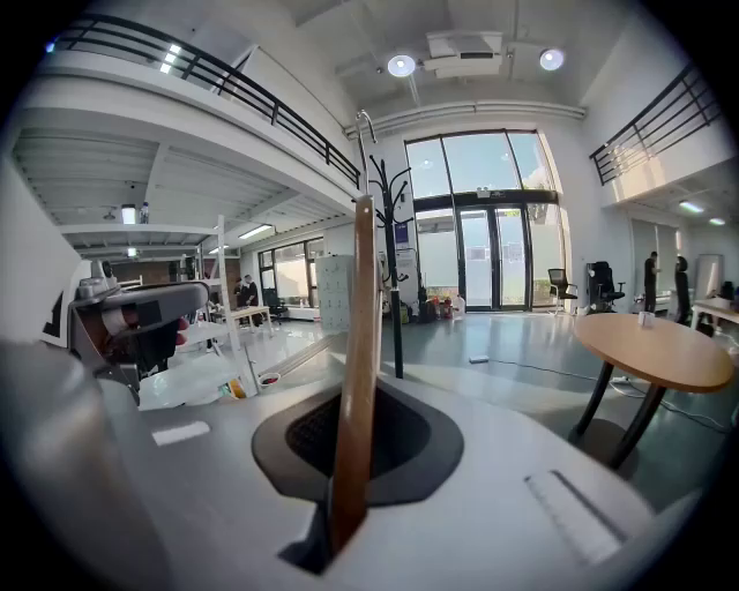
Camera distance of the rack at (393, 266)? 0.94 metres
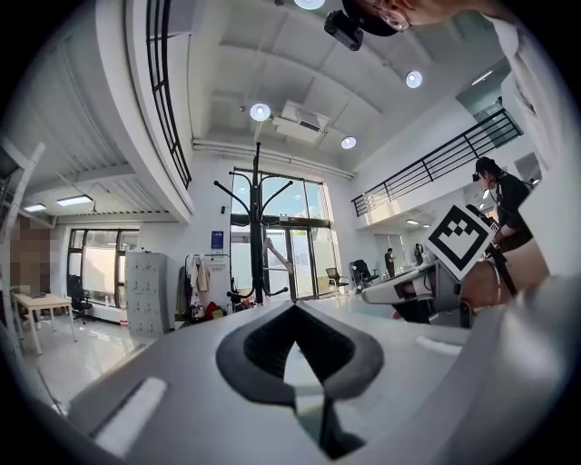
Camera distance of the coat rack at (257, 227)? 0.60 metres
